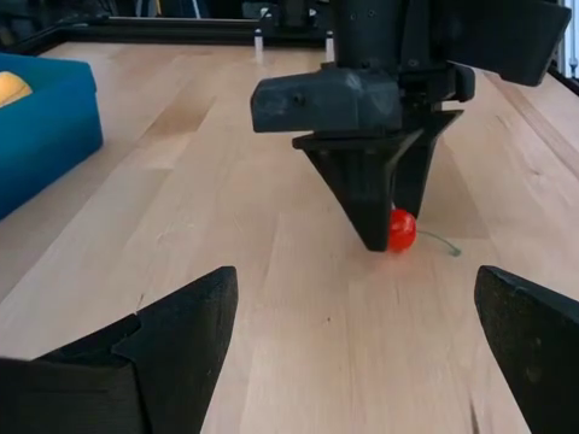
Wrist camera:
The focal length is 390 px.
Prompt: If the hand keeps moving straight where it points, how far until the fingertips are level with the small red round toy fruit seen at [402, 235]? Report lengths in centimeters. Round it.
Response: Looks like 12 cm.

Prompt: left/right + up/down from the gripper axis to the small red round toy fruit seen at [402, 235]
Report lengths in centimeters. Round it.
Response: It's 4 cm right and 3 cm down in the gripper's frame.

